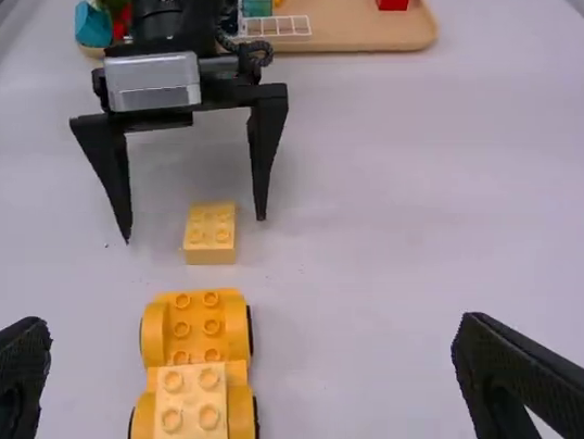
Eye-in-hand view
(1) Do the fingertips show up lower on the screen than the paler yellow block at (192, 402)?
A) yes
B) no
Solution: B) no
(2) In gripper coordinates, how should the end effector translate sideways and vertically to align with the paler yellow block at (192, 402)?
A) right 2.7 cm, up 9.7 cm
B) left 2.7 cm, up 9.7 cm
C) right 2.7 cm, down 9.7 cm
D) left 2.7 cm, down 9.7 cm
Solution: D) left 2.7 cm, down 9.7 cm
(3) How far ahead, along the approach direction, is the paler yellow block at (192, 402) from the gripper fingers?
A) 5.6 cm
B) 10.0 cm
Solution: A) 5.6 cm
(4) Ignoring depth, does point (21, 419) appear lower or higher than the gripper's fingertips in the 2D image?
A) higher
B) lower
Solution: B) lower
